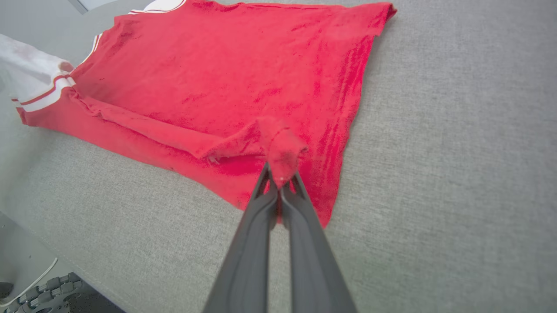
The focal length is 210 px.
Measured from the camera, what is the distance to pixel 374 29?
0.201m

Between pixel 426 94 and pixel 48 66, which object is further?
pixel 48 66

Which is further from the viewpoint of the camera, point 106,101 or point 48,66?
point 106,101

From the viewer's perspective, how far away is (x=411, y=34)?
0.209 meters

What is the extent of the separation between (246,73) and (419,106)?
0.545ft

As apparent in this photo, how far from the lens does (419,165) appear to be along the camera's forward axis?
152 mm

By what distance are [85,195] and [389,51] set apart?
342 millimetres

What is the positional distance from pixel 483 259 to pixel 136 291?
254 mm

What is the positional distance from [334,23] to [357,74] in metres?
0.081

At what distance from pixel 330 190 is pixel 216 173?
0.311ft

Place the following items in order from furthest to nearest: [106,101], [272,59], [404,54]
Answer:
[106,101], [272,59], [404,54]

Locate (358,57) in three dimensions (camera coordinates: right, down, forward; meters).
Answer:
(0.074, -0.088, 0.192)

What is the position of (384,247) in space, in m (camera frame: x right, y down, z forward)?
(0.070, 0.061, 0.138)

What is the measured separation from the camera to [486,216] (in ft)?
0.427

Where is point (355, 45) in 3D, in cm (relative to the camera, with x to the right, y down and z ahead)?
(7.3, -10.1, 19.7)

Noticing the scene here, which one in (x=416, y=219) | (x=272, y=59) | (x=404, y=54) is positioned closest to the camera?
(x=416, y=219)

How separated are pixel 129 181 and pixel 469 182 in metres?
0.287

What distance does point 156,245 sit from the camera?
18.0cm

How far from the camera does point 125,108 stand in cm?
25.1

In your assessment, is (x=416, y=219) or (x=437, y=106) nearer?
(x=416, y=219)

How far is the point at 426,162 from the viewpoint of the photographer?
0.152 metres

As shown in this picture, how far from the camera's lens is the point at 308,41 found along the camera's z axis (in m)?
0.226

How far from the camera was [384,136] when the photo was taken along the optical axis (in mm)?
166
